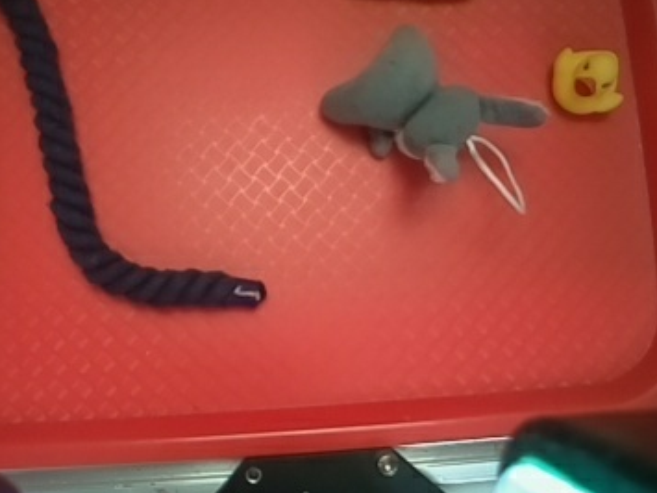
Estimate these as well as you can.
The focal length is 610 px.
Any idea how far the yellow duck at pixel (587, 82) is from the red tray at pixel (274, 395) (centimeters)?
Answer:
approximately 20.7 cm
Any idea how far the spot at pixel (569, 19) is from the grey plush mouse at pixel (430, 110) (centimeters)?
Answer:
approximately 11.0 cm
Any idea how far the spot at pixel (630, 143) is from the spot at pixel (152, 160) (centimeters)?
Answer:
approximately 23.5 cm
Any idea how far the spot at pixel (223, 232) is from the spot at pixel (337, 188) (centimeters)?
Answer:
approximately 5.9 cm
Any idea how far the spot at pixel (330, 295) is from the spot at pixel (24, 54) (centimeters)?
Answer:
approximately 18.9 cm
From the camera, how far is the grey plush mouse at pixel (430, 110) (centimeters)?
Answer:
approximately 26.8 cm
